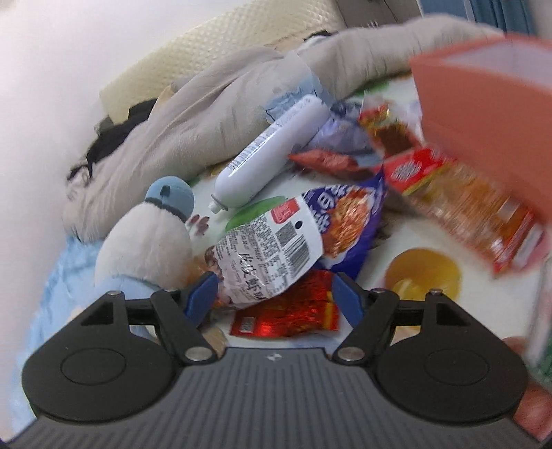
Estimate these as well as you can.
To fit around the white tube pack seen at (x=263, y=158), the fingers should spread 5.7 cm.
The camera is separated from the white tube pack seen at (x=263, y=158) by 34.1 cm.
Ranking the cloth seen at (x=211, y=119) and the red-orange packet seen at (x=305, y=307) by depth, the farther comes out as the cloth.
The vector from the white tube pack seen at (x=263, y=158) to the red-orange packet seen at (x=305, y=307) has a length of 21.6 cm.
